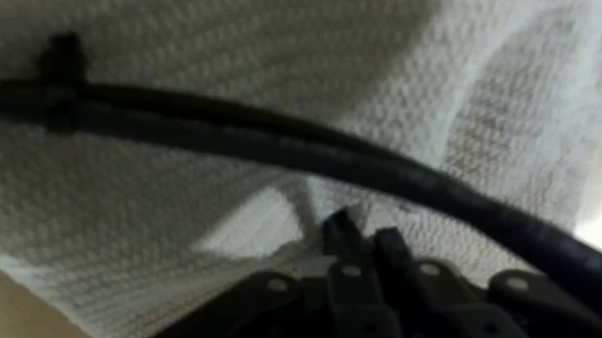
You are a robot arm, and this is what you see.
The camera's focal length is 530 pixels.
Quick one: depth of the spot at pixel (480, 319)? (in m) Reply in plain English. From where the picture was taken, the spot at pixel (480, 319) is about 0.102 metres away.
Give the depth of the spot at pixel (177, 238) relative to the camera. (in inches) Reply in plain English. In camera coordinates, the spot at pixel (177, 238) has a depth of 5.5 inches.
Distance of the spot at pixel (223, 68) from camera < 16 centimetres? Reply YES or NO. YES
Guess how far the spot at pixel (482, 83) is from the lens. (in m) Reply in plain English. The estimated depth of the spot at pixel (482, 83) from the camera is 0.157 metres.
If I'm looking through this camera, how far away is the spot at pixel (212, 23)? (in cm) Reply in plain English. The spot at pixel (212, 23) lies at roughly 11.2 centimetres from the camera.
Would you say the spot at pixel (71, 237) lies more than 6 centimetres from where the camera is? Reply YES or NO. YES
